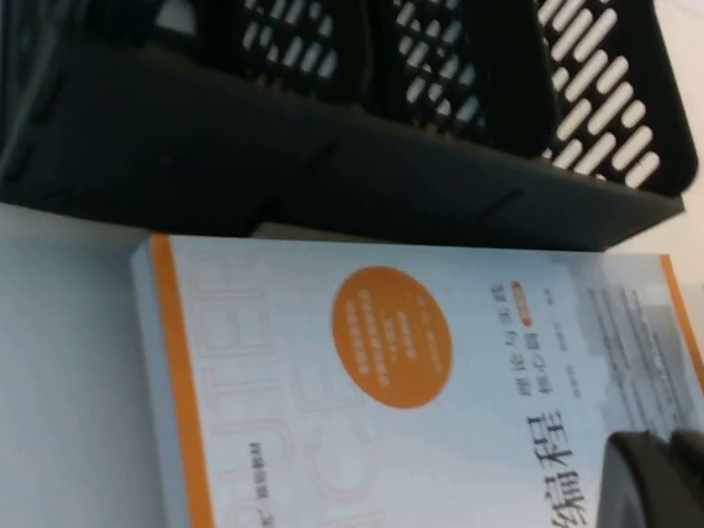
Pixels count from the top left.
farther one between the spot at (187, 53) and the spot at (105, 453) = The spot at (187, 53).
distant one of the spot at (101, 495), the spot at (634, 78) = The spot at (634, 78).
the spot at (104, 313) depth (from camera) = 29 centimetres.
